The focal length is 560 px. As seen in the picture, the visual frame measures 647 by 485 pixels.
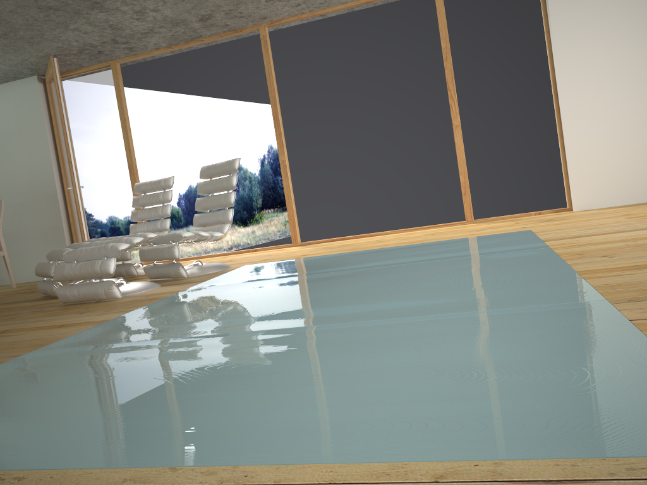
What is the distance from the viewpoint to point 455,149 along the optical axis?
5695 mm

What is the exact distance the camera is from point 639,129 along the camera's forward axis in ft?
16.8

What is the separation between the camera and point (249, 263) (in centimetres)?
515

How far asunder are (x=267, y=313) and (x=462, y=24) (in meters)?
4.16

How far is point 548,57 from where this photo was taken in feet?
17.7

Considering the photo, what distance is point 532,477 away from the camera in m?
0.91

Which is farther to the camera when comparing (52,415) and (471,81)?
(471,81)

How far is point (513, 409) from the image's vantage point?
1.17 metres

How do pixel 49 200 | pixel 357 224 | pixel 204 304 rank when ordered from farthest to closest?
pixel 49 200, pixel 357 224, pixel 204 304

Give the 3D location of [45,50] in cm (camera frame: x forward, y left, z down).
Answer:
(585, 291, -183)

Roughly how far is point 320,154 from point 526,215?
7.27ft

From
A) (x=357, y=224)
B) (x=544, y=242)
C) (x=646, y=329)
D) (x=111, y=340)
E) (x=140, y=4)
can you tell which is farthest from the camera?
(x=357, y=224)

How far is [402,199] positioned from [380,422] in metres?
4.78

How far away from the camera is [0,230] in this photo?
6.29m

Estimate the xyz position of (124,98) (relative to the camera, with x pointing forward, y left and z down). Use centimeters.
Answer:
(660, 235, -150)

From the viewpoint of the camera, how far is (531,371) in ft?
4.49

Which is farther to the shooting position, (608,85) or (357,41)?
(357,41)

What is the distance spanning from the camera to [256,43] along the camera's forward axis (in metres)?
6.13

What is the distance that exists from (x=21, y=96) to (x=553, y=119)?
19.9ft

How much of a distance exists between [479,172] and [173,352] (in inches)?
168

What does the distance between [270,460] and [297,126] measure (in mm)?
5221

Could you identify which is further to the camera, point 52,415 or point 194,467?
point 52,415

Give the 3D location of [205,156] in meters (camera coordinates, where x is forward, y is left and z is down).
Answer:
(6.40, 1.35, -0.79)
